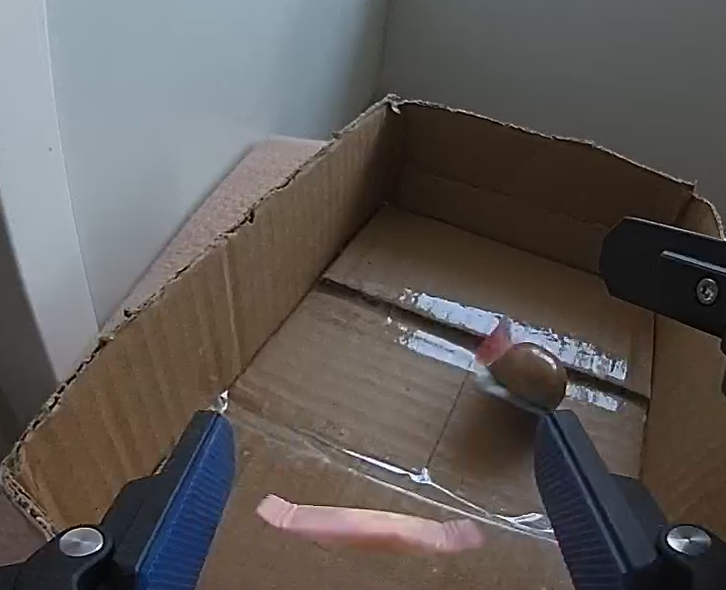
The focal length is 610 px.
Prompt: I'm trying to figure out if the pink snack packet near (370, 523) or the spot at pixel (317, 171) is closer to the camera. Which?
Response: Closer: the pink snack packet near (370, 523)

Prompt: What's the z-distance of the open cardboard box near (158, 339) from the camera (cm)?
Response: Around 17cm.

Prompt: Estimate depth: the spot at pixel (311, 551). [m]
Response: Around 0.17m.

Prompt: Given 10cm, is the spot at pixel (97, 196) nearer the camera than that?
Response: no

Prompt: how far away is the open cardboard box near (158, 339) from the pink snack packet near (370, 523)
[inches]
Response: 3in or so.

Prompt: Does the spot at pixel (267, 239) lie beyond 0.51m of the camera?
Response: no

